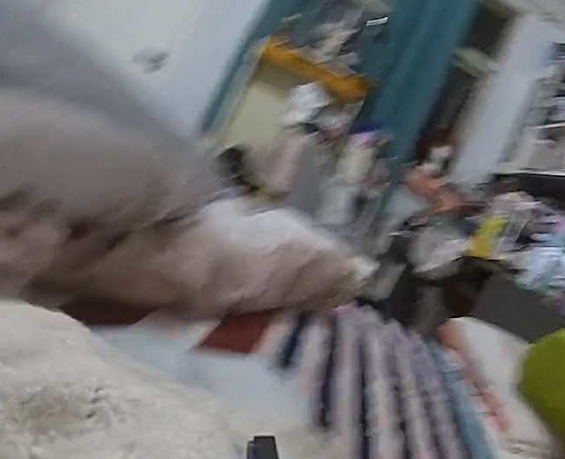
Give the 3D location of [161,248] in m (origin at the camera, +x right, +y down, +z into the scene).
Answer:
(-0.157, 0.023, 0.679)

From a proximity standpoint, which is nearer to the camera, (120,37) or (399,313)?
(399,313)

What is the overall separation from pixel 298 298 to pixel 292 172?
1.12m

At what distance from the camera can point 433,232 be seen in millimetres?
2526

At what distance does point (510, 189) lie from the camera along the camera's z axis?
2795 millimetres

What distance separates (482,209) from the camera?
286.5cm

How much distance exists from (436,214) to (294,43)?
127.8 centimetres

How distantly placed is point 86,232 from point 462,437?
2.353 ft

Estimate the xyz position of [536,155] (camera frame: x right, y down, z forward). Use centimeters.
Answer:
(132.6, -42.7, 254.9)

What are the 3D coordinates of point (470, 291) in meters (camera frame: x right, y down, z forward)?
(0.644, 0.195, 1.730)

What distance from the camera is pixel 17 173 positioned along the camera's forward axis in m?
0.32

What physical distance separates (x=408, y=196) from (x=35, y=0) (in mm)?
2646

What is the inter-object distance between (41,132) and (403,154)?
2.86 metres

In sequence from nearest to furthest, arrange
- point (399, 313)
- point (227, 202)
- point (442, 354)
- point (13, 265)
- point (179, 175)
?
point (13, 265), point (179, 175), point (227, 202), point (442, 354), point (399, 313)

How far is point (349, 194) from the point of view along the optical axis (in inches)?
83.82

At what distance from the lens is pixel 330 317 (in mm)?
1193

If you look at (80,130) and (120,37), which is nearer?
(80,130)

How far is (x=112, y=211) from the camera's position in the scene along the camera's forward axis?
1.742ft

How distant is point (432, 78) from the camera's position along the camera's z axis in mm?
2988

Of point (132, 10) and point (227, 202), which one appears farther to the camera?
point (132, 10)

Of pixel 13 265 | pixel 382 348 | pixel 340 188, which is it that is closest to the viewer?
pixel 13 265

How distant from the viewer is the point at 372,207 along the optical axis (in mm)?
3017

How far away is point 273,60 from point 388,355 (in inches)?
85.92
